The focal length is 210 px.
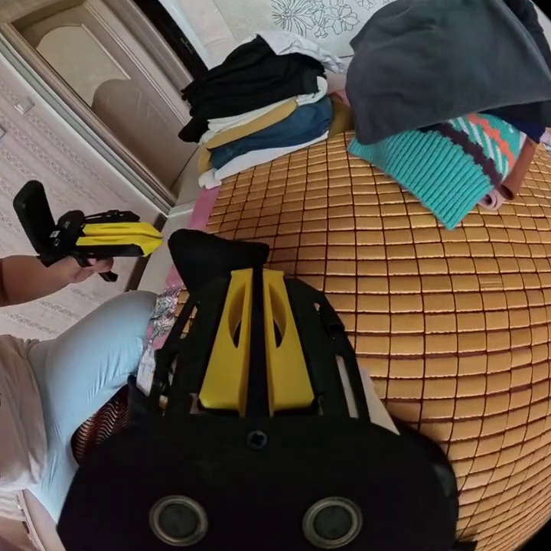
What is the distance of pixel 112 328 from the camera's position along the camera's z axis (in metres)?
0.336

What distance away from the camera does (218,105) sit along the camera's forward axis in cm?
31.9

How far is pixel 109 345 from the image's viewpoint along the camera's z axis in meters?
0.322

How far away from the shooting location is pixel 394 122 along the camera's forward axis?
7.38 inches

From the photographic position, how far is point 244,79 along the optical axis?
0.268 m

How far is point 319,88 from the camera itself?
291 millimetres

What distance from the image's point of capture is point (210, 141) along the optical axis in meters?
0.395
